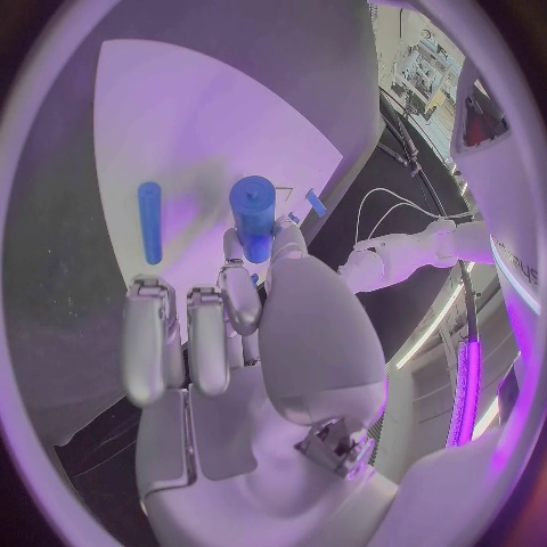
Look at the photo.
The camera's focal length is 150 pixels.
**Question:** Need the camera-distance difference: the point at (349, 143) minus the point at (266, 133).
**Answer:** The point at (349, 143) is 0.148 metres farther back.

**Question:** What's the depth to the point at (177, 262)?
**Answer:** I'd estimate 0.140 metres.

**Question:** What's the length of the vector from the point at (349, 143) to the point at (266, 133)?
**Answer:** They're about 0.267 metres apart.

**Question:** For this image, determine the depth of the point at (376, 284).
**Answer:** It's roughly 0.346 metres from the lens.

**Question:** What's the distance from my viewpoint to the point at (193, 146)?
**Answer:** Around 0.079 metres.

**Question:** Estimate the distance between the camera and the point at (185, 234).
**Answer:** Approximately 0.124 metres.

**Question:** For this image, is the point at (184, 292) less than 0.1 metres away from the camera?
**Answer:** No

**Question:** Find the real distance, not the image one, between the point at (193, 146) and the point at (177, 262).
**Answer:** Estimated: 0.094 metres.

